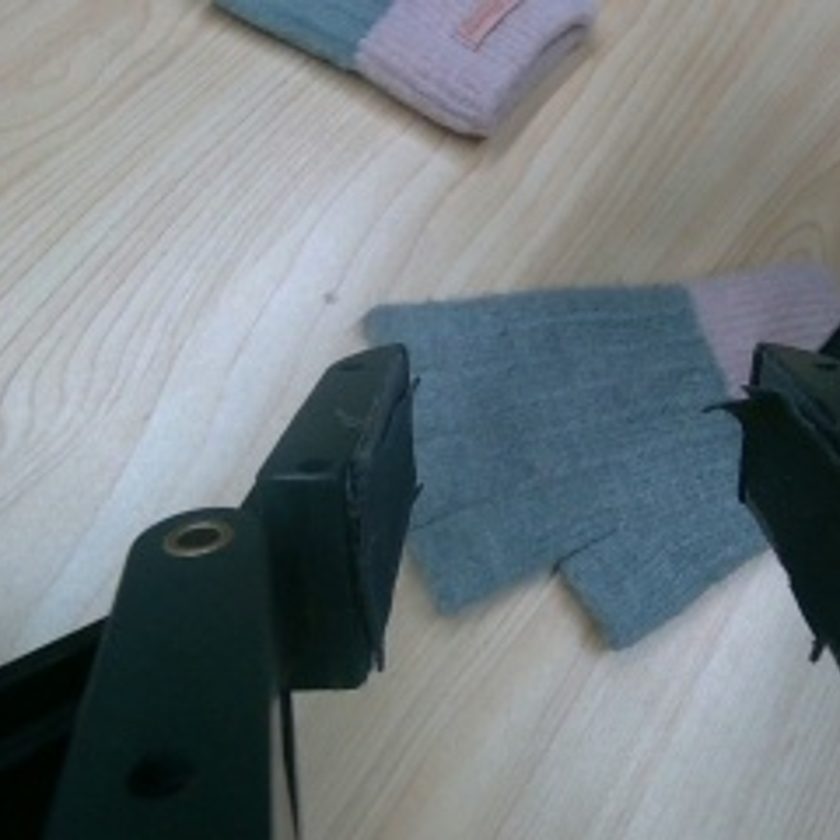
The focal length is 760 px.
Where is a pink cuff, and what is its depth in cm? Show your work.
Pixel: (460, 54)
Endpoints: (358, 68), (551, 68)
Size in pixels = 551 - 358 = 193 px
Real size ≈ 6.8 cm
Distance from the camera = focal length × real size / size in pixels = 760 × 6.8 / 193 = 26.8 cm
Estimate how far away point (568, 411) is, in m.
0.225
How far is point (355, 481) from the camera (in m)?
0.080
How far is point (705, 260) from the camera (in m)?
0.261
